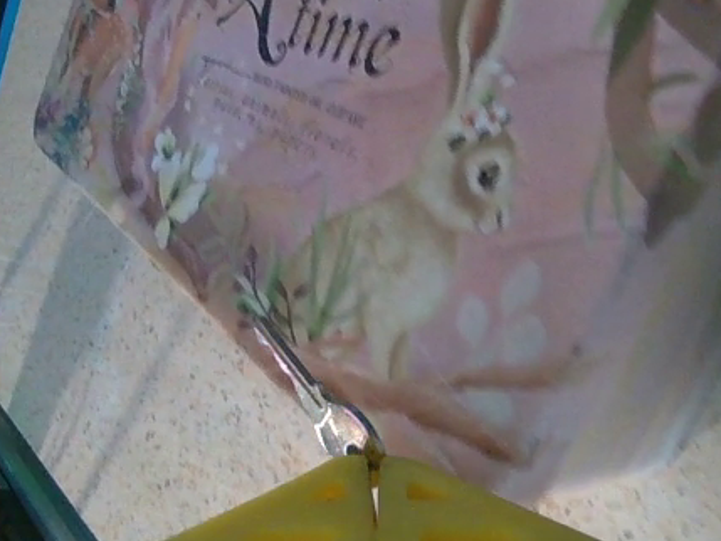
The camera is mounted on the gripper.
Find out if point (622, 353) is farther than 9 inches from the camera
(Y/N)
N.

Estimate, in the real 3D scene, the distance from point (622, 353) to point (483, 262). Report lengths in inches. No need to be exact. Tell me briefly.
That's roughly 1 inch.

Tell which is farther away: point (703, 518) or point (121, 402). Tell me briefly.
I'd go with point (121, 402).

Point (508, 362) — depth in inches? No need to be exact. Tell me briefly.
Estimated at 4 inches.

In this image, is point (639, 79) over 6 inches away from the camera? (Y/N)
N.

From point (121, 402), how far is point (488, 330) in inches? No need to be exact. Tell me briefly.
12 inches

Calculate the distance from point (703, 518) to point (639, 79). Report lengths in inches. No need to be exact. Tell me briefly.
Looks like 5 inches.

